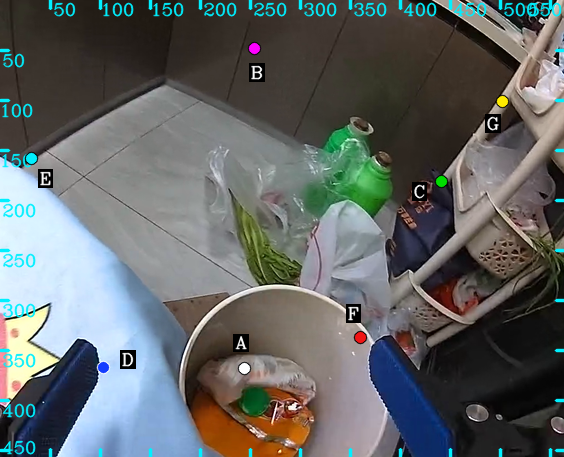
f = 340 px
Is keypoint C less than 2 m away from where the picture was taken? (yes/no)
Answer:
Yes
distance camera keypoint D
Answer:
Roughly 0.138 m
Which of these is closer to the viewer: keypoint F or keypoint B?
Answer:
Keypoint F
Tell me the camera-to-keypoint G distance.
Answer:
Roughly 0.675 m
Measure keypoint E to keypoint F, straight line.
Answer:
Roughly 1.060 m
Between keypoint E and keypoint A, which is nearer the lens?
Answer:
Keypoint A
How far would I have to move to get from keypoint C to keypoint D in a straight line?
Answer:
Roughly 0.845 m
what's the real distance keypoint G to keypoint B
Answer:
Roughly 0.818 m
